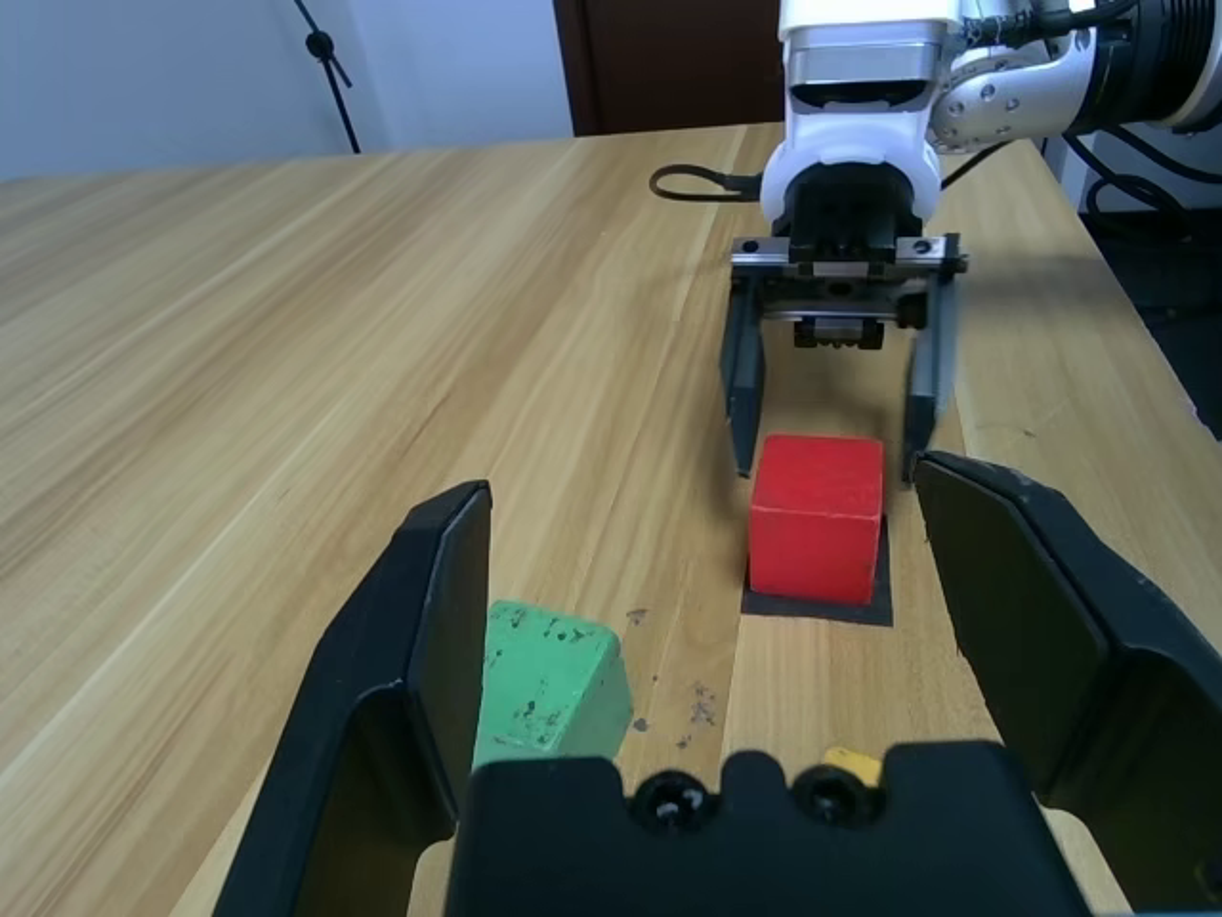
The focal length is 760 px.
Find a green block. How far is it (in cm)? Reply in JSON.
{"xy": [558, 702], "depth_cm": 19.4}
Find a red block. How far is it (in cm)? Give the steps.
Position in the image: (816, 501)
Opposite edges: (808, 599), (822, 439)
Span in pixels = √((822 − 808)² + (599 − 439)²) = 161 px
Actual span ≈ 5.5 cm
Depth = focal length × actual span / span in pixels = 760 × 5.5 / 161 = 26.0 cm
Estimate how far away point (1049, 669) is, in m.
0.086
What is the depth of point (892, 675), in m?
0.233
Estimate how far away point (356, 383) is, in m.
0.421
